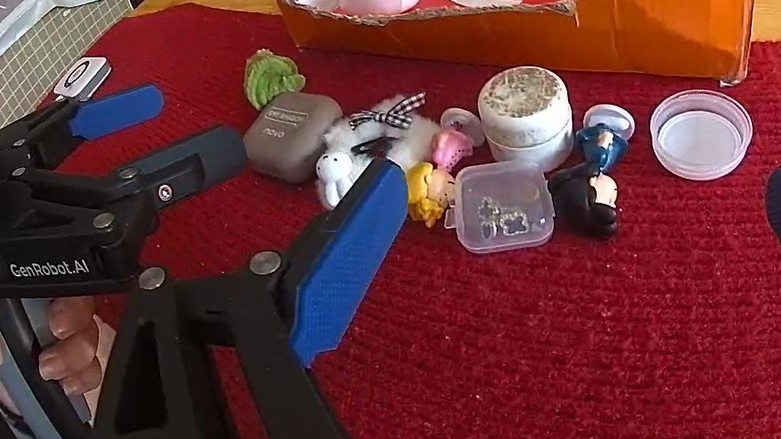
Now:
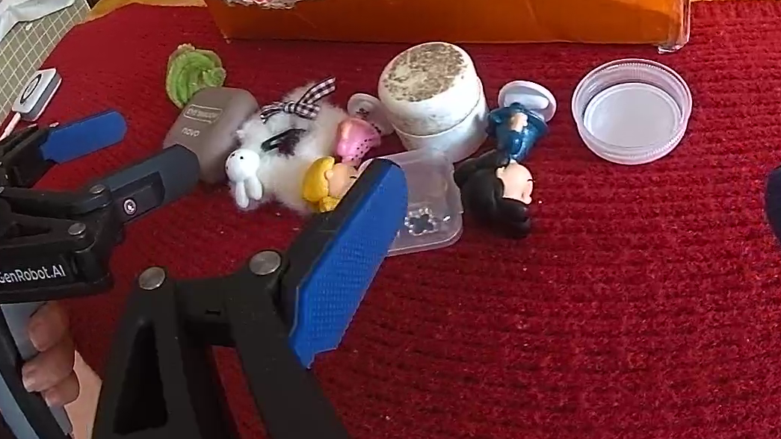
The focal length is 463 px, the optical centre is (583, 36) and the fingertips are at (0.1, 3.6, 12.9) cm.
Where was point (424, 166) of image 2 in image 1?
[517, 175]
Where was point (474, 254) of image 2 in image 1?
[562, 253]
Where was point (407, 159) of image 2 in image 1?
[498, 169]
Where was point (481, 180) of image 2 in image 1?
[575, 187]
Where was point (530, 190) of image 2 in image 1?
[614, 198]
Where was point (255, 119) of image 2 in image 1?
[344, 126]
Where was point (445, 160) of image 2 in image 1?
[537, 170]
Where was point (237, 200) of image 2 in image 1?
[326, 199]
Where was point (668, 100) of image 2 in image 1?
[730, 127]
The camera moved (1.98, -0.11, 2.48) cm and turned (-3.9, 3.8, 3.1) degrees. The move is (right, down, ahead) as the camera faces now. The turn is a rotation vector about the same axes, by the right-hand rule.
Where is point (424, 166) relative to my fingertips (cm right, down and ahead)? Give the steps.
In image 1: (517, 175)
Lens distortion: too large to triangulate
Depth by eye ~ 13.9 cm
Right of the camera ~ -5.1 cm
Down from the camera ~ 4.2 cm
From the fingertips = (right, down, depth) - fingertips = (-5.1, 4.2, 13.9) - (0.1, 3.6, 12.9) = (-5.2, 0.6, 1.0) cm
Would the fingertips close on that exact spot? no
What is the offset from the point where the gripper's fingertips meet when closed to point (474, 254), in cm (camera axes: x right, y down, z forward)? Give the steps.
In image 1: (562, 253)
Lens distortion: too large to triangulate
Depth by eye ~ 12.7 cm
Right of the camera ~ -3.3 cm
Down from the camera ~ 6.6 cm
From the fingertips = (right, down, depth) - fingertips = (-3.3, 6.6, 12.7) - (0.1, 3.6, 12.9) = (-3.4, 3.0, -0.2) cm
Would the fingertips close on that exact spot? no
